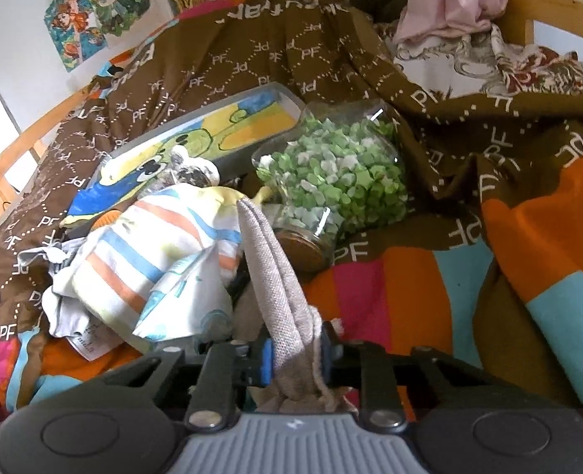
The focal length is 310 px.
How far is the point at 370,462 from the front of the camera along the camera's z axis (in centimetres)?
4.1

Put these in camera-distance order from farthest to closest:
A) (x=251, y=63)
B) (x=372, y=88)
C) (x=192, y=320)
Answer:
(x=251, y=63), (x=372, y=88), (x=192, y=320)

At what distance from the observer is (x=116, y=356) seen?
224 millimetres

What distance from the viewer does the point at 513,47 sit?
258 millimetres

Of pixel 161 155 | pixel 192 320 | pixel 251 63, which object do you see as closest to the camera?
pixel 192 320

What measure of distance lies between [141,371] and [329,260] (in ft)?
0.574

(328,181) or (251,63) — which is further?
(251,63)

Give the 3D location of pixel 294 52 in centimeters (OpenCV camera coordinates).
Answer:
(0.4, -34.3, 49.9)

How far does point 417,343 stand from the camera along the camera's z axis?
6.37 inches

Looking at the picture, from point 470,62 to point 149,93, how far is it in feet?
2.043

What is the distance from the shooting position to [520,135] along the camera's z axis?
20.4 centimetres

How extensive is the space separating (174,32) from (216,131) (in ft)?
1.365

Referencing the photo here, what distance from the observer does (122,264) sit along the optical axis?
0.664 ft

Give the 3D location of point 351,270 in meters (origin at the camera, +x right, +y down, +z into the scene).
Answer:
(0.044, 0.024, 0.222)

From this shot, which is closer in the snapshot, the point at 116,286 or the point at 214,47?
the point at 116,286

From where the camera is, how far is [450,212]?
0.219 metres

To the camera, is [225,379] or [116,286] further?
[116,286]

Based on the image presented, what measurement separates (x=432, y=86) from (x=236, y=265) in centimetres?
35.5

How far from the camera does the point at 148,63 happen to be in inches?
24.58

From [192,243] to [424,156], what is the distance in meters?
0.201

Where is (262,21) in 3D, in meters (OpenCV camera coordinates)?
(-0.069, -0.504, 0.591)

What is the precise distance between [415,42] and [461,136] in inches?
11.29

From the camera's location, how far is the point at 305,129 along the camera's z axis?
0.987ft
